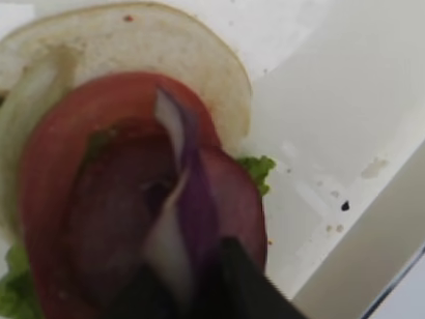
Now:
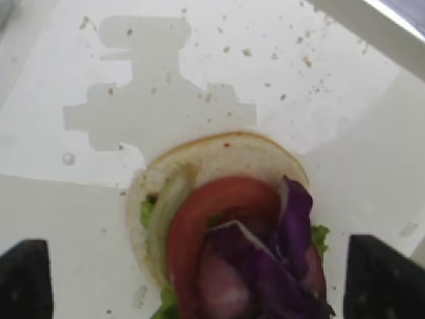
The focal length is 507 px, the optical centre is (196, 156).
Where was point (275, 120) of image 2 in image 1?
out of view
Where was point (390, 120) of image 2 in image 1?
[370, 11]
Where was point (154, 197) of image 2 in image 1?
[1, 97]
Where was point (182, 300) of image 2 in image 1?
[40, 266]
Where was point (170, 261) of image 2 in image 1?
[21, 202]
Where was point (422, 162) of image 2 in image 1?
[403, 77]
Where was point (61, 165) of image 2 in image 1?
out of view
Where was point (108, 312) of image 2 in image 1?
out of view
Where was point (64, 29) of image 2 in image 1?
out of view
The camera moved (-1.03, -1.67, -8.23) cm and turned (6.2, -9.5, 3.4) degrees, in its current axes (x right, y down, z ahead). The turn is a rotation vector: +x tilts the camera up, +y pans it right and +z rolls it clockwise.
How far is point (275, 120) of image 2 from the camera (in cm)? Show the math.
In image 1: out of view, so can't triangulate
Estimated depth: about 23.7 cm
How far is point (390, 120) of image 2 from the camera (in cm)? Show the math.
In image 1: (370, 11)
Lens distortion: small
Corrected for the turn = (370, 11) rotated by (-6.2, 9.5, -3.4) degrees = (456, 48)
Parallax in y = 48 - 120 = -72 px
Pixels from centre = 48 - 156 = -108 px
Depth = (focal length * move down - pixels from centre * move ahead) / parallax = (507 * (-1.67) - (-108) * (-8.23)) / (-72) = (-846.69 - 888.84) / (-72) = -1735.53 / (-72) = 24.1 cm
